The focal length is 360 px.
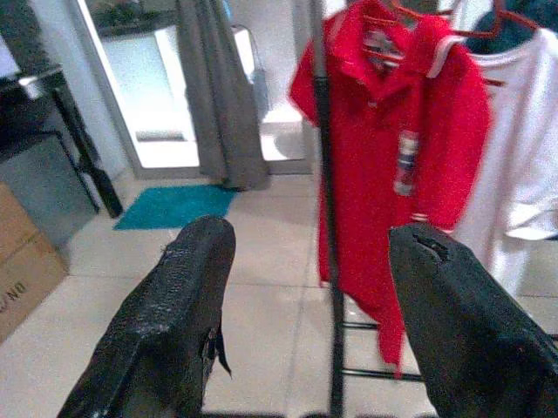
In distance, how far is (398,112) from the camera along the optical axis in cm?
49.1

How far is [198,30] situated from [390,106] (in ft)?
3.187

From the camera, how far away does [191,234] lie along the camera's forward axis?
8.4 centimetres

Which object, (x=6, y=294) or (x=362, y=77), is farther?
(x=6, y=294)

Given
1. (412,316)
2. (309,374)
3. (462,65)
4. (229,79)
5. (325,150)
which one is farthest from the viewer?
(229,79)

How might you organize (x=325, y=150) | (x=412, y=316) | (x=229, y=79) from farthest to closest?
1. (x=229, y=79)
2. (x=325, y=150)
3. (x=412, y=316)

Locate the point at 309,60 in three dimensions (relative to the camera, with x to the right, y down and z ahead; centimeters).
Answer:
(4.4, -24.7, 59.1)

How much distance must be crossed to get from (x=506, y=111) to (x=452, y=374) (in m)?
0.492

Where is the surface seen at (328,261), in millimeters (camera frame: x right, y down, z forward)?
(94, 112, 747)

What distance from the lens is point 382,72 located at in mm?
510

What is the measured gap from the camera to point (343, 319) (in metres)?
0.877

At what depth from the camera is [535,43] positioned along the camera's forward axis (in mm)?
410

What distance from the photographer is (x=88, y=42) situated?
1.487 metres

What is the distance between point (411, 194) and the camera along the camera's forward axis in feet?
1.685

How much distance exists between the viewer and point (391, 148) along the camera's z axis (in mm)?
535

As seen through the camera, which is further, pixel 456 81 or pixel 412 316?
pixel 456 81

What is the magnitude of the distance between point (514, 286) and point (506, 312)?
0.600 m

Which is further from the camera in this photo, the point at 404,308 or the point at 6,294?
the point at 6,294

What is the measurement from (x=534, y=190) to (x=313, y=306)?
2.303 ft

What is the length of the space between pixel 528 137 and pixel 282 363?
0.754 m

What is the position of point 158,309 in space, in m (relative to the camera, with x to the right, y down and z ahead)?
(-0.022, 0.018, 0.062)

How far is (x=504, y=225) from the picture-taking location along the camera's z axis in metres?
0.495

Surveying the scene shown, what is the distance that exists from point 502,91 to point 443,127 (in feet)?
0.349
